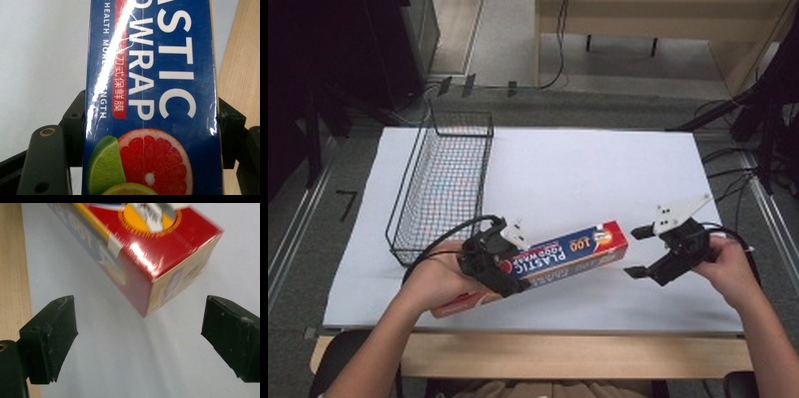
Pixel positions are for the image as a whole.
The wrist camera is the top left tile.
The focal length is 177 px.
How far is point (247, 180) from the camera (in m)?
0.067
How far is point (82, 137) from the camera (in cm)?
7.5
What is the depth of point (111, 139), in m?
0.071
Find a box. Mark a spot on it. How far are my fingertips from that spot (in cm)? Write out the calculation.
Where the fingertips would meet: pixel (142, 107), depth ≈ 11.2 cm
Box: pixel (151, 101), depth ≈ 7.3 cm
Forward = object depth - fingertip depth = 7.3 - 11.2 = -3.9 cm
Right of the fingertips ≈ 0.0 cm
Down from the fingertips ≈ -0.5 cm
Straight-line distance = sqrt(forward^2 + right^2 + down^2) = sqrt((-3.9)^2 + 0.0^2 + (-0.5)^2) = 3.9 cm
